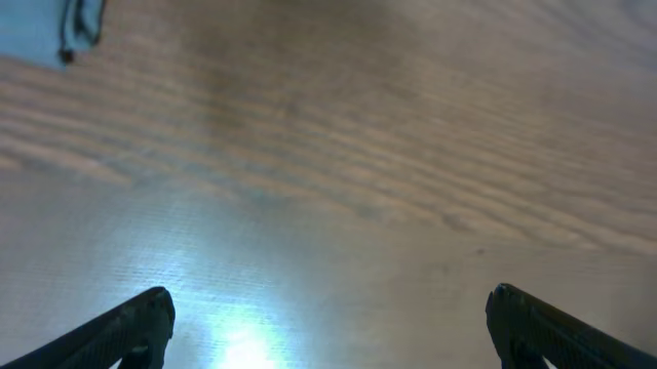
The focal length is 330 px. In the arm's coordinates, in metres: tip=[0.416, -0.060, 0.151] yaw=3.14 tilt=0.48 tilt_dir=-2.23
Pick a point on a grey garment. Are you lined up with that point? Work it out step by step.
Grey garment: at (48, 27)
Where the gripper would land: (263, 213)
Offset right in the picture: about -0.122 m
Offset up in the picture: about 0.115 m
Picture right, in the arm's axes = (cos(yaw), sin(yaw)) = (cos(3.14), sin(3.14)) = (-1.000, 0.002)
Picture up, in the arm's axes = (-sin(yaw), cos(yaw)) = (-0.002, -1.000)
Move = offset right * picture right + offset up * picture up = -0.122 * (-1.000, 0.002) + 0.115 * (-0.002, -1.000) = (0.122, -0.115) m
Target = tip + move = (0.416, -0.060) + (0.122, -0.115) = (0.538, -0.175) m
Distance to move = sqrt(0.122^2 + (-0.115)^2) = 0.168 m
Lined up (within 0.02 m)? 0.168 >= 0.02, so no
